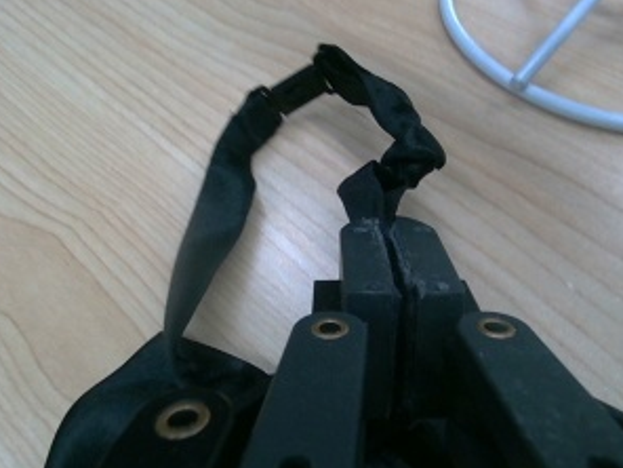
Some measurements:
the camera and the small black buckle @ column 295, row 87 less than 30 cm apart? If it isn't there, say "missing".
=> Yes.
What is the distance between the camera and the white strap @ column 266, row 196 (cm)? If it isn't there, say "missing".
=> missing
